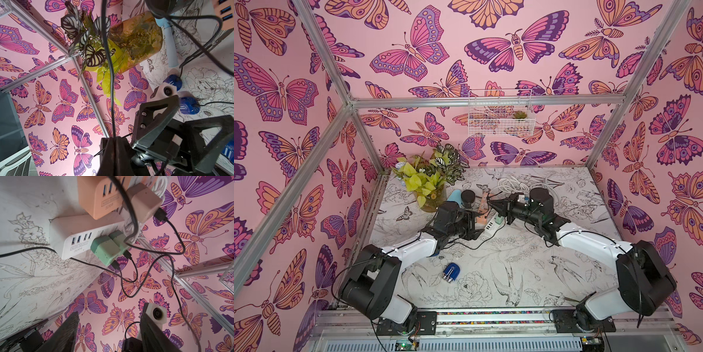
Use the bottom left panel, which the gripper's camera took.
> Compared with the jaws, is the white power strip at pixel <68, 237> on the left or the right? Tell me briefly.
Left, as far as I can tell.
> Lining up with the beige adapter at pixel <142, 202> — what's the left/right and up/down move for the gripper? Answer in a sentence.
The offset is 4.6 cm to the right and 9.6 cm up.
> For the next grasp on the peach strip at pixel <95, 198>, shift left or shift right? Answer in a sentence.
I'm going with left.
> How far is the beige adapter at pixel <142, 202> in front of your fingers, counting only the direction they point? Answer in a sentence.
I'd say 9.6 cm.
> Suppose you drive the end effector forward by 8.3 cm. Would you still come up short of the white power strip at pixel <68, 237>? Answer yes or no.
no
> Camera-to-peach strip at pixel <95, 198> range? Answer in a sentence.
It's roughly 11.1 cm from the lens.
